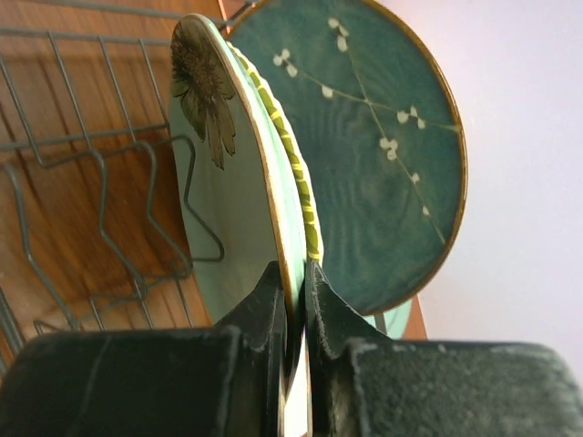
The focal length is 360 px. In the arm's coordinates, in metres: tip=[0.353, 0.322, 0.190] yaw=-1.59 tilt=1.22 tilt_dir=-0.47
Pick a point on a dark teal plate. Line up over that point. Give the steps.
Dark teal plate: at (361, 88)
Where the gripper would land: (118, 268)
Gap right in the picture ≈ 0.059 m
Gap up in the picture ≈ 0.103 m
Picture right, in the arm's axes = (cos(yaw), sin(yaw)) = (cos(-1.59), sin(-1.59)) = (-0.019, -1.000)
Picture up, in the arm's axes = (-sin(yaw), cos(yaw)) = (1.000, -0.019)
Move = gap right × picture right + gap up × picture up = 0.059 × (-0.019, -1.000) + 0.103 × (1.000, -0.019) = (0.102, -0.061) m
Goal = tip + move = (0.353, 0.322) + (0.102, -0.061) = (0.455, 0.261) m
Distance to move = √(0.102² + (-0.061)²) = 0.119 m
Lined up before the move (within 0.02 m)? 0.119 ≥ 0.02, so no
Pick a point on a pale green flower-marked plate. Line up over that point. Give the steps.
Pale green flower-marked plate: at (243, 191)
Where the gripper would land: (118, 268)
Gap right in the picture ≈ 0.000 m
Gap up in the picture ≈ 0.037 m
Picture right, in the arm's axes = (cos(yaw), sin(yaw)) = (cos(-1.59), sin(-1.59)) = (-0.019, -1.000)
Picture up, in the arm's axes = (-sin(yaw), cos(yaw)) = (1.000, -0.019)
Move = gap right × picture right + gap up × picture up = 0.000 × (-0.019, -1.000) + 0.037 × (1.000, -0.019) = (0.037, -0.001) m
Goal = tip + move = (0.353, 0.322) + (0.037, -0.001) = (0.390, 0.321) m
Distance to move = √(0.037² + (-0.001)²) = 0.037 m
Lined up before the move (within 0.02 m)? 0.037 ≥ 0.02, so no
